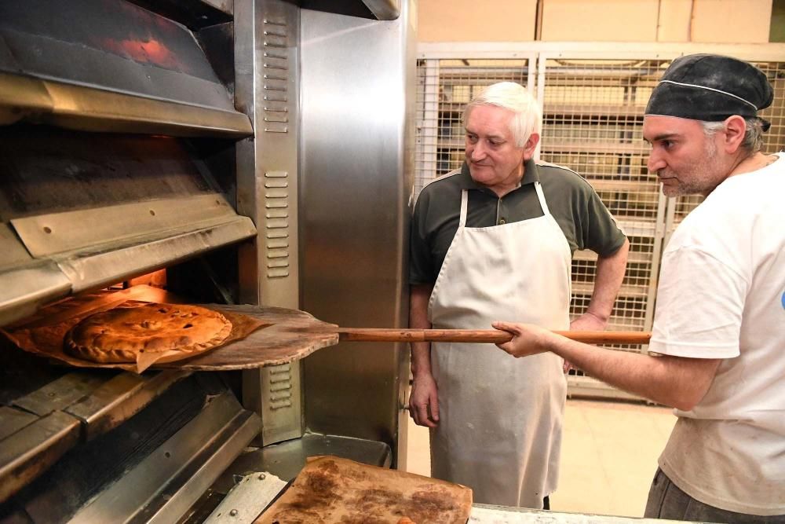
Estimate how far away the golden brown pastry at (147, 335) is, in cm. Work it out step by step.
Endpoints: (63, 345), (229, 319)
Actual span: about 31.8 cm
Span in pixels = sqrt((229 - 63)^2 + (345 - 319)^2) = 168 px
Focal length: about 550 px
Distance = focal length * actual span / span in pixels = 550 * 31.8 / 168 = 104.1 cm
